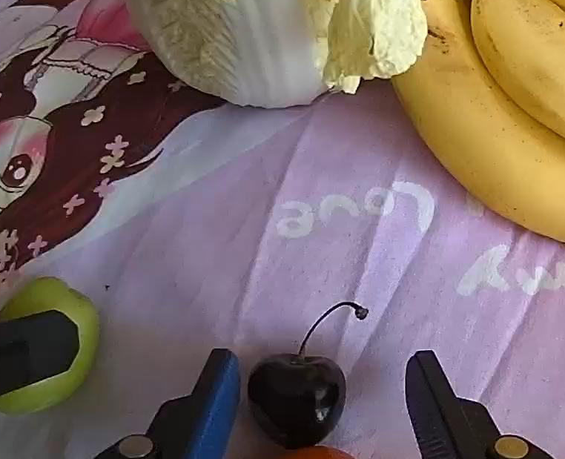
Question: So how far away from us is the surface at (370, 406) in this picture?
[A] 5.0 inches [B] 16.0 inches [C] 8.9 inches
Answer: [A]

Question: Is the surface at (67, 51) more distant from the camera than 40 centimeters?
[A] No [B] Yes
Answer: [A]

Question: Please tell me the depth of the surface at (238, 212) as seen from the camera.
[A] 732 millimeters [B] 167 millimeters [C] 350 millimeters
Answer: [B]

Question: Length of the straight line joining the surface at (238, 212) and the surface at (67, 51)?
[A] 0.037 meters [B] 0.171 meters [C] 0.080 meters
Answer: [B]

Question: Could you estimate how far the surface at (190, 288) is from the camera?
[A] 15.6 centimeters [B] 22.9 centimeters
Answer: [A]

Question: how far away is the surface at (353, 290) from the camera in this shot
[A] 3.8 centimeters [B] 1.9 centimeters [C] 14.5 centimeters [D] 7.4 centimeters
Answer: [C]

